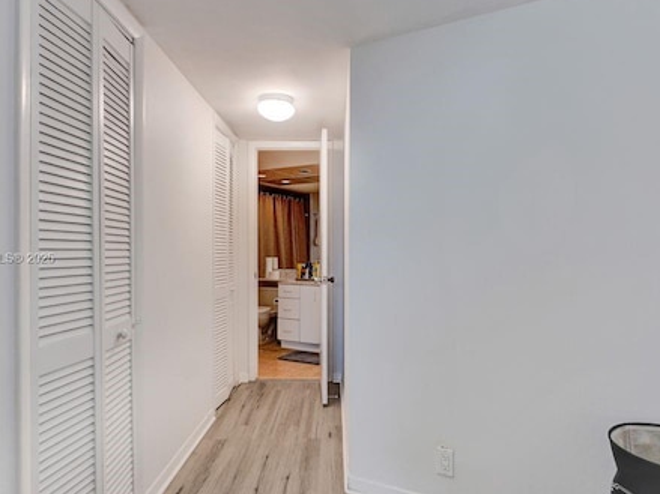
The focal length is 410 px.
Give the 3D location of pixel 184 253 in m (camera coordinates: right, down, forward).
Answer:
(-0.84, 0.04, 2.44)

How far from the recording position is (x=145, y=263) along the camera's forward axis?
1.92m

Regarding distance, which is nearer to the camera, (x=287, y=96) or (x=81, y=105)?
(x=81, y=105)

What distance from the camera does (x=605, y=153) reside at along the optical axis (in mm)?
1517

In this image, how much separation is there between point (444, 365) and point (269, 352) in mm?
3517

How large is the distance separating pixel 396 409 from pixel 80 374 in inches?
51.9

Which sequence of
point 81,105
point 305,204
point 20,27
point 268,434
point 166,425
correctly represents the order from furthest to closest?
1. point 305,204
2. point 268,434
3. point 166,425
4. point 81,105
5. point 20,27

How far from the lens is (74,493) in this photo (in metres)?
1.36

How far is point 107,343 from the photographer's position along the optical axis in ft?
5.24

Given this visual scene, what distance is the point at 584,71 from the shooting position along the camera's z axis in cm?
157

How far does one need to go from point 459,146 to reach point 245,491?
197 centimetres

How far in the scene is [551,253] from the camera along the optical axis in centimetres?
160

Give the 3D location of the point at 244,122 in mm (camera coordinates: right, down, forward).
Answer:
(-675, -992, 3356)

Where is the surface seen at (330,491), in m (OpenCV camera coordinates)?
(0.01, 1.24, 2.04)

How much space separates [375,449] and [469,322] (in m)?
0.81

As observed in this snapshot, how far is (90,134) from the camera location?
153 cm

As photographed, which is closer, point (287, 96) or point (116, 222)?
point (116, 222)

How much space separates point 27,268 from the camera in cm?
118

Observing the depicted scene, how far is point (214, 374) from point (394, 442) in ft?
5.32

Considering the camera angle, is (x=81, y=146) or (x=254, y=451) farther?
(x=254, y=451)

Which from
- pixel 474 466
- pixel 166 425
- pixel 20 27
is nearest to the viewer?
pixel 20 27

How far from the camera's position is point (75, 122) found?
4.72 ft

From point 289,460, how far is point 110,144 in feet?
6.21
